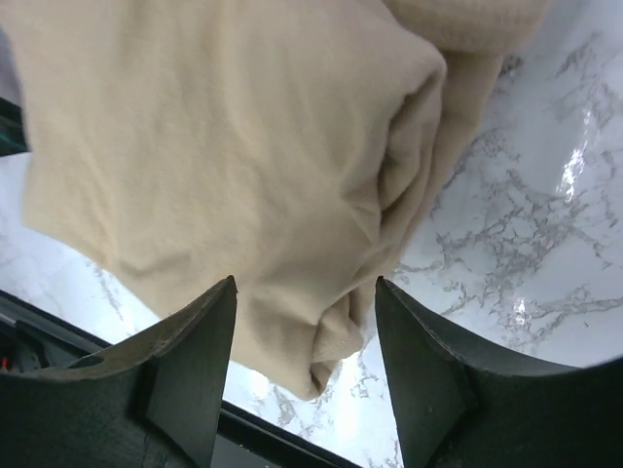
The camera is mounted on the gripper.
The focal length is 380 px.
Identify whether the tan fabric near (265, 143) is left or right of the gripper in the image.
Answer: Left
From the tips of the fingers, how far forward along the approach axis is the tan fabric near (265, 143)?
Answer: About 4.3 cm
